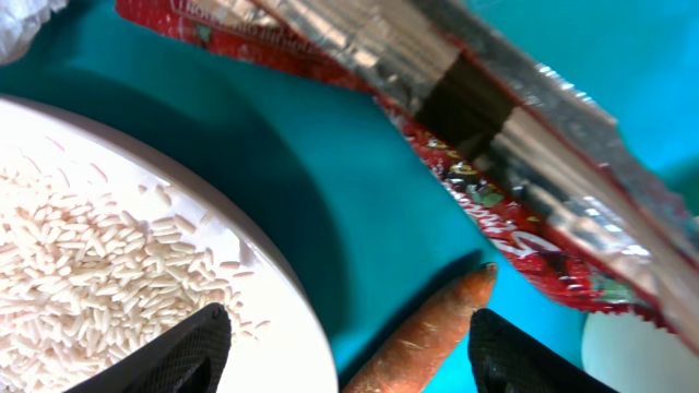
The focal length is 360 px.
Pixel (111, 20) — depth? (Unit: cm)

7.9

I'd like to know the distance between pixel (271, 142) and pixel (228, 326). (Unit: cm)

5.3

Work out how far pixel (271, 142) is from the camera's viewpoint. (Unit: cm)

9.4

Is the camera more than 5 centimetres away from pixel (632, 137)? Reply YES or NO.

YES

